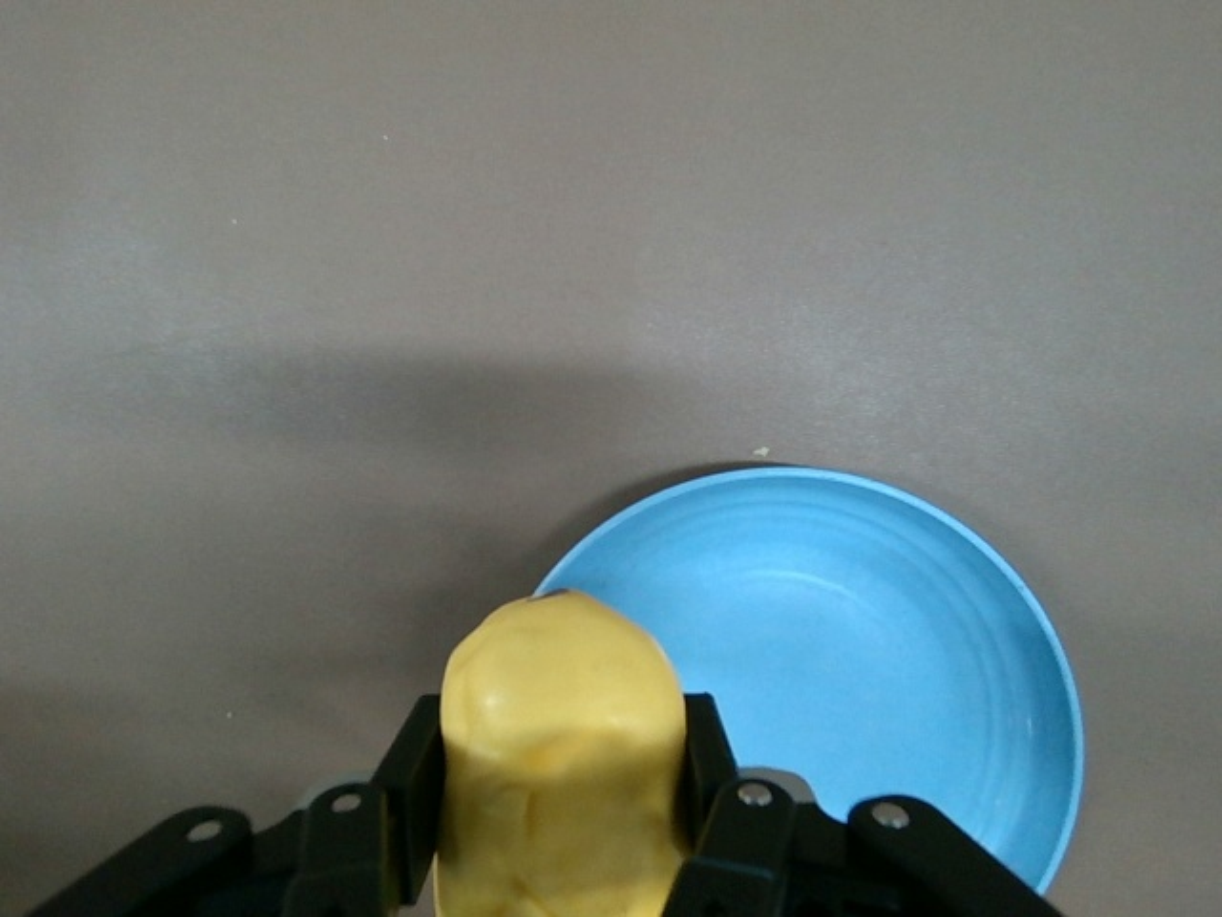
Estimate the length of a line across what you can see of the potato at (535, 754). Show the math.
Real size ~ 4.2 cm
Edge pixels: (445, 754), (684, 754)
Size in pixels = 684 - 445 = 239 px
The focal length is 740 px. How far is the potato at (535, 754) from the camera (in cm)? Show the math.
Depth = focal length * real size / size in pixels = 740 * 4.2 / 239 = 13.0 cm
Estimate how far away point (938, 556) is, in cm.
24.3
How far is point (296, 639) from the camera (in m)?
0.28
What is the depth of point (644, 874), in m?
0.12
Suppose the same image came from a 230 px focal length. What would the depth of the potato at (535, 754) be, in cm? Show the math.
Depth = focal length * real size / size in pixels = 230 * 4.2 / 239 = 4.0 cm
